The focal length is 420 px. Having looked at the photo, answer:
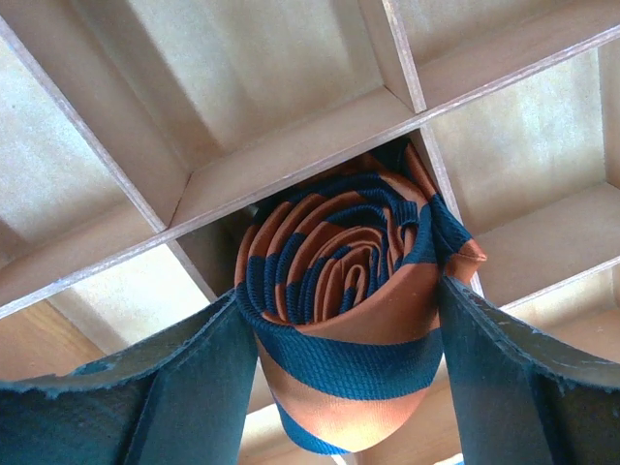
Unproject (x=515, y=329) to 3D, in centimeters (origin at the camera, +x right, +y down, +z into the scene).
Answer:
(4.6, 2.2, 8.9)

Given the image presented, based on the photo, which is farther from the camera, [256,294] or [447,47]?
[447,47]

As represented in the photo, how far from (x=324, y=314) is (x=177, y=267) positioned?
9.1 centimetres

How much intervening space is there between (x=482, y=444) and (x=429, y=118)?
0.282ft

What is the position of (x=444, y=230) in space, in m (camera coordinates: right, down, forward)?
(0.043, -0.001, 0.129)

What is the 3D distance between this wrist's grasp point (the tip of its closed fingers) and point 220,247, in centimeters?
4.8

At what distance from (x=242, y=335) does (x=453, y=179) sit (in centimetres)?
11.1

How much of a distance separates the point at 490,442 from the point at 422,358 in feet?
0.134

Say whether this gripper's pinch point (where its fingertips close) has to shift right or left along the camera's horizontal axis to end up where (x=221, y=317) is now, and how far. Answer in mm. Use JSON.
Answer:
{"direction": "left", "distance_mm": 36}

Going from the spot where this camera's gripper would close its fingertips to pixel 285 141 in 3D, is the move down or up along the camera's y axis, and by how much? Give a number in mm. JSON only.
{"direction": "up", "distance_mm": 51}

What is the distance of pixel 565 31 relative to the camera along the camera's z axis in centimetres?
11.9

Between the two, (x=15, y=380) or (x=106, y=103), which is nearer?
(x=106, y=103)

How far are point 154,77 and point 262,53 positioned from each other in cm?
3.8

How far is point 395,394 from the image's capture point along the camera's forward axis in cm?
12.5

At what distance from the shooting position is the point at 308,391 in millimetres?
122

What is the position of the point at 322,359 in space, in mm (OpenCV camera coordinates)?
(4, 35, 116)

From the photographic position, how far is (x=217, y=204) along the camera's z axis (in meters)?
0.129

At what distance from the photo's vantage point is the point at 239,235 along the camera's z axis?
163mm

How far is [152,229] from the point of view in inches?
5.30

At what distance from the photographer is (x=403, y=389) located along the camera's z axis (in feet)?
0.414

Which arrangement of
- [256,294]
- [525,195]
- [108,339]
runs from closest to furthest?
[256,294], [525,195], [108,339]

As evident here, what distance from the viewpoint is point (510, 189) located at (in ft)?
0.593

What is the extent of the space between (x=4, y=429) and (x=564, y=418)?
6.9cm

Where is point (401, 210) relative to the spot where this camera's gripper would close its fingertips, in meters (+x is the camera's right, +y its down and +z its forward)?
(0.015, -0.026, -0.016)

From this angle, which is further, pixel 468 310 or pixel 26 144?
pixel 26 144

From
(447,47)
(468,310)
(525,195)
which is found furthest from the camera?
(525,195)

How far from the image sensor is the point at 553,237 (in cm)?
16.9
